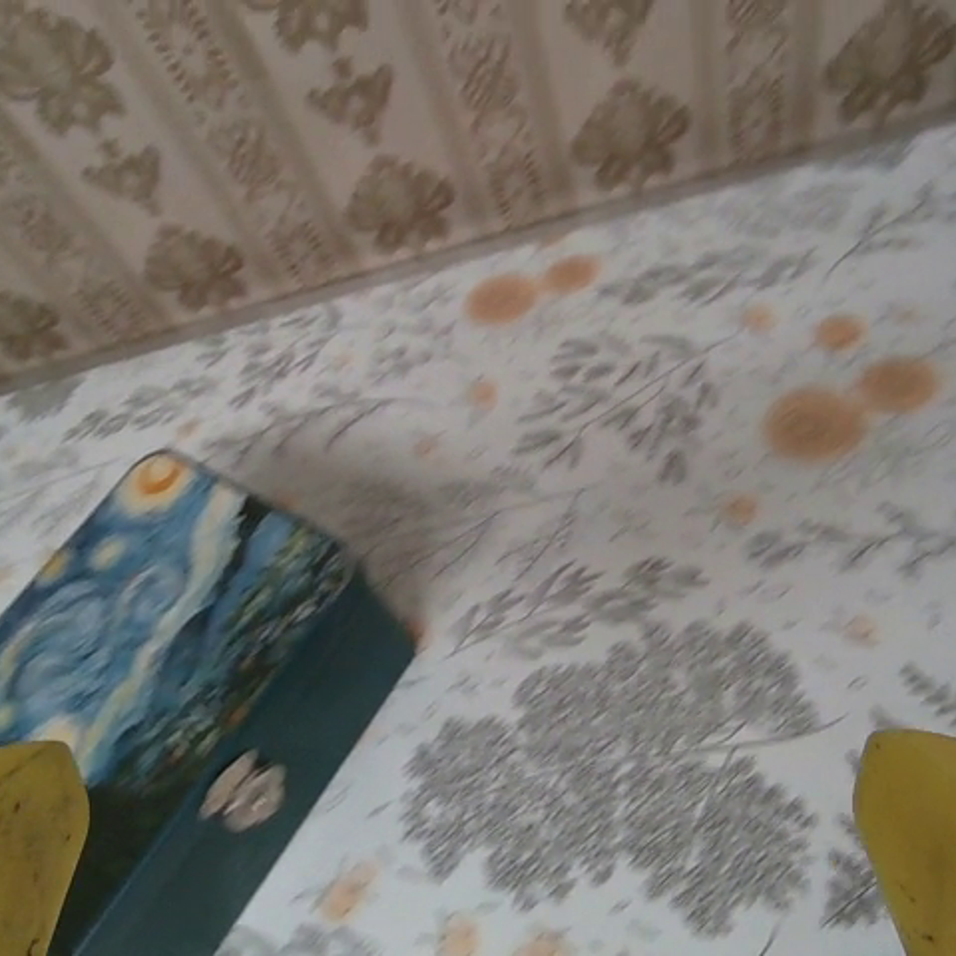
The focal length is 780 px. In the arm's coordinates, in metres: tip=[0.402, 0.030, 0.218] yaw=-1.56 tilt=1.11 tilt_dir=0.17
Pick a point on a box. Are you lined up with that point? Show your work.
Box: at (204, 646)
Spot straight below the gripper: (652, 947)
Error right in the picture ≈ -0.133 m
Error up in the picture ≈ 0.090 m
Picture right, in the arm's axes = (cos(yaw), sin(yaw)) = (cos(-1.56), sin(-1.56)) = (0.011, -1.000)
Picture up, in the arm's axes = (-sin(yaw), cos(yaw)) = (1.000, 0.011)
Move = error right * picture right + error up * picture up = -0.133 * (0.011, -1.000) + 0.090 * (1.000, 0.011) = (0.089, 0.134) m
New position = tip + move = (0.402, 0.030) + (0.089, 0.134) = (0.491, 0.164) m
Length of the move = sqrt(0.089^2 + 0.134^2) = 0.161 m
Lined up (within 0.02 m)? 0.161 >= 0.02, so no
